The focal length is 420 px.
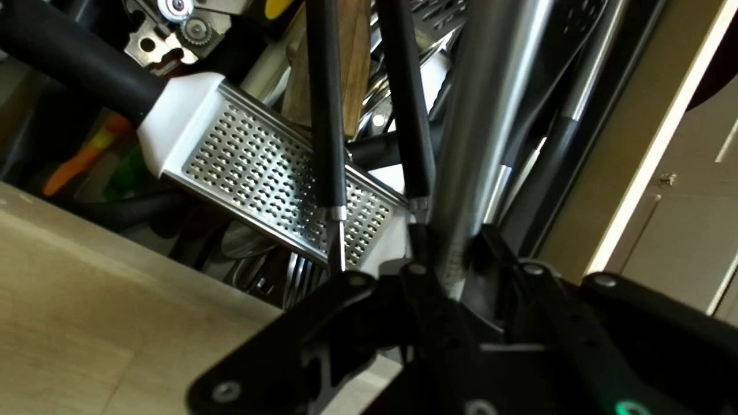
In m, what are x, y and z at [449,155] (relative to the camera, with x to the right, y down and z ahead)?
(0.026, -0.018, 0.143)

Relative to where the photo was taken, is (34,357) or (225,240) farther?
(225,240)

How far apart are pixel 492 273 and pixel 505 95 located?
58 millimetres

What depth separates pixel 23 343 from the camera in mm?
123

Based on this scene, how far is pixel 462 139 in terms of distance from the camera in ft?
0.450

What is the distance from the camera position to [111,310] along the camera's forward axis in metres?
0.127

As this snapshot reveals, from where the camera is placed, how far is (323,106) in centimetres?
22.7

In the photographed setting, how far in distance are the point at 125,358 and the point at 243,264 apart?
0.160 m

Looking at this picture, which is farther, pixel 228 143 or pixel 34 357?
pixel 228 143

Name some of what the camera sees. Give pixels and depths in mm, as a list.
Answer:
- silver handle [484,115]: 130 mm

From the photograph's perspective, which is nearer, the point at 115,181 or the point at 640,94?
the point at 115,181

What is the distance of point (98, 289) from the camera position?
125 millimetres

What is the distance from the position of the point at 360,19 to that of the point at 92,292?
0.219 m

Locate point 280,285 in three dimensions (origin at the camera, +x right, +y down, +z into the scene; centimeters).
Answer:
(-6.3, 5.2, 29.1)

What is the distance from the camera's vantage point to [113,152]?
279mm

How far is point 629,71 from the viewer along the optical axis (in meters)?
0.334

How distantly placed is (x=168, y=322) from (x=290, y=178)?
14.4cm

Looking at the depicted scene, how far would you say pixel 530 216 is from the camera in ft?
1.035
